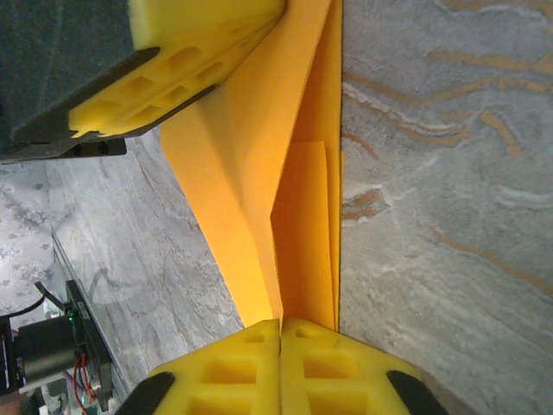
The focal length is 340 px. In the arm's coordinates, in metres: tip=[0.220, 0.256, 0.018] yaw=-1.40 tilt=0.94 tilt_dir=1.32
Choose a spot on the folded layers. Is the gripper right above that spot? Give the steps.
Folded layers: at (298, 217)
Where the gripper would land: (299, 328)
Gap right in the image ≈ 0.003 m
Gap up in the image ≈ 0.033 m
Image right, in the arm's axes = (cos(yaw), sin(yaw)) = (cos(-1.40), sin(-1.40)) = (0.170, -0.985)
Image up, in the arm's axes = (-sin(yaw), cos(yaw)) = (0.985, 0.170)
Move = gap right * image right + gap up * image up = 0.003 * (0.170, -0.985) + 0.033 * (0.985, 0.170) = (0.033, 0.003) m
New position = tip + move = (0.220, 0.256) + (0.033, 0.003) = (0.253, 0.259) m
Length of the move = sqrt(0.033^2 + 0.003^2) = 0.033 m
Lined up (within 0.02 m)? 0.033 >= 0.02, so no
